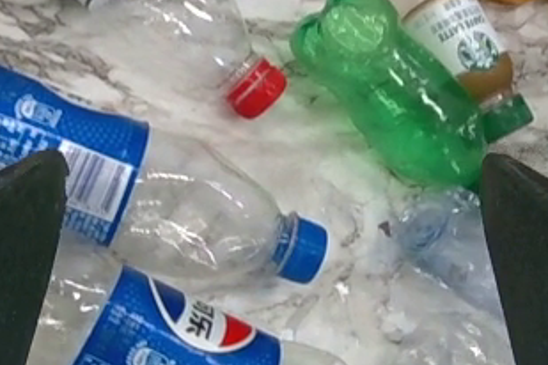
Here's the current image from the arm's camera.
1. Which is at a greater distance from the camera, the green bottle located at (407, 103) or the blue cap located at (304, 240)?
the green bottle
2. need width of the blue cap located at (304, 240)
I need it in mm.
23 mm
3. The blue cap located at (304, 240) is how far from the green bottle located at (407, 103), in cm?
10 cm
